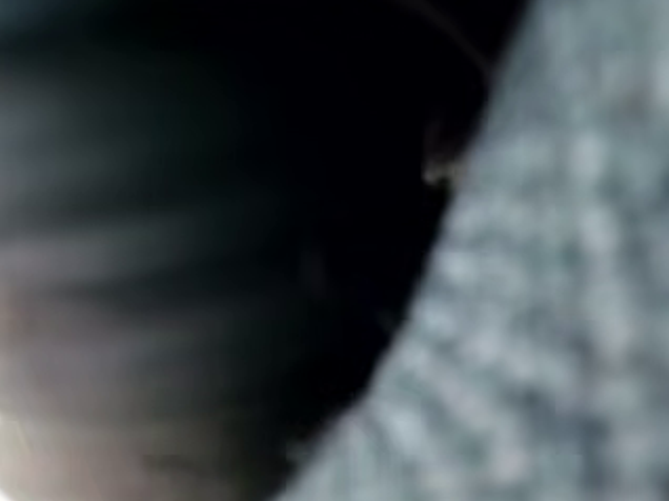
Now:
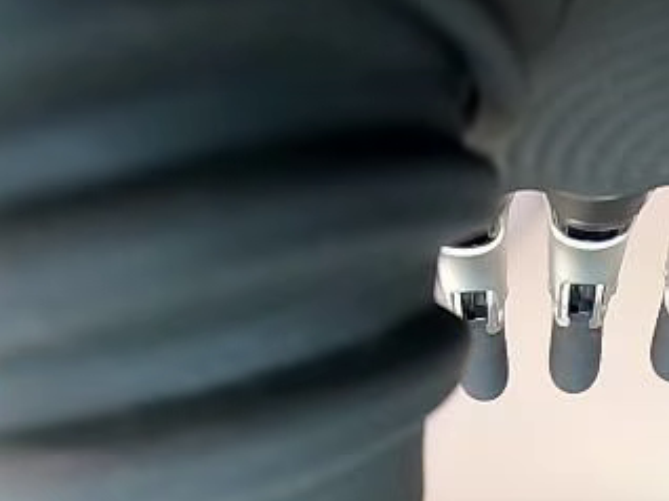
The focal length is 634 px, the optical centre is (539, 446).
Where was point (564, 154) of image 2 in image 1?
moved
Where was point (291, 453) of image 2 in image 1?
moved
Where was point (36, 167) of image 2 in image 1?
moved
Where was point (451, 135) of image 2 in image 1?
on the gripper
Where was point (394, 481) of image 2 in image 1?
on the gripper
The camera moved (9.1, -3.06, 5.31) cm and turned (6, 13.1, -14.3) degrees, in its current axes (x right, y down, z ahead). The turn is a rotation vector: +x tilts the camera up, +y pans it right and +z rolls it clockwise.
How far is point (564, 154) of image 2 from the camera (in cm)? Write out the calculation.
Same point in image 1: it moved, so can't triangulate
Depth by eye ≈ 8.1 cm
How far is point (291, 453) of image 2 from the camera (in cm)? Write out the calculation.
Same point in image 1: it moved, so can't triangulate
Depth by eye ≈ 6.1 cm
